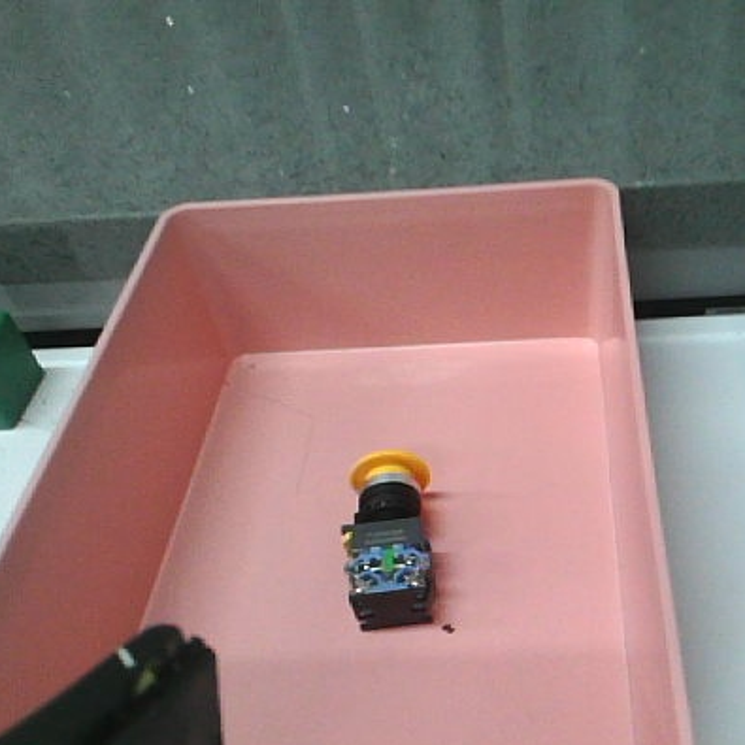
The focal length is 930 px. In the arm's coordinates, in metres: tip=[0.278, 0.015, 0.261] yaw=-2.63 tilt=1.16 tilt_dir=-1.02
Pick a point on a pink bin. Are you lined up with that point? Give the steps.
Pink bin: at (655, 566)
Spot straight below the gripper: below the image
Offset right in the image ≈ 0.035 m
Offset up in the image ≈ 0.124 m
Image right, in the arm's axes = (cos(yaw), sin(yaw)) = (cos(-2.63), sin(-2.63)) = (-0.872, -0.490)
Image up, in the arm's axes = (-sin(yaw), cos(yaw)) = (0.490, -0.872)
Move = offset right × image right + offset up × image up = 0.035 × (-0.872, -0.490) + 0.124 × (0.490, -0.872) = (0.030, -0.125) m
Target = tip + move = (0.278, 0.015) + (0.030, -0.125) = (0.308, -0.110) m
Distance to move = √(0.030² + (-0.125)²) = 0.129 m
Lined up (within 0.02 m)? 0.129 ≥ 0.02, so no
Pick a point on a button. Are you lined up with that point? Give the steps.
Button: at (389, 544)
Spot straight below the gripper: below the image
Offset right in the image ≈ -0.070 m
Offset up in the image ≈ 0.195 m
Image right, in the arm's axes = (cos(yaw), sin(yaw)) = (cos(-2.63), sin(-2.63)) = (-0.872, -0.490)
Image up, in the arm's axes = (-sin(yaw), cos(yaw)) = (0.490, -0.872)
Move = offset right × image right + offset up × image up = -0.070 × (-0.872, -0.490) + 0.195 × (0.490, -0.872) = (0.157, -0.136) m
Target = tip + move = (0.278, 0.015) + (0.157, -0.136) = (0.435, -0.121) m
Distance to move = √(0.157² + (-0.136)²) = 0.208 m
Lined up (within 0.02 m)? 0.208 ≥ 0.02, so no
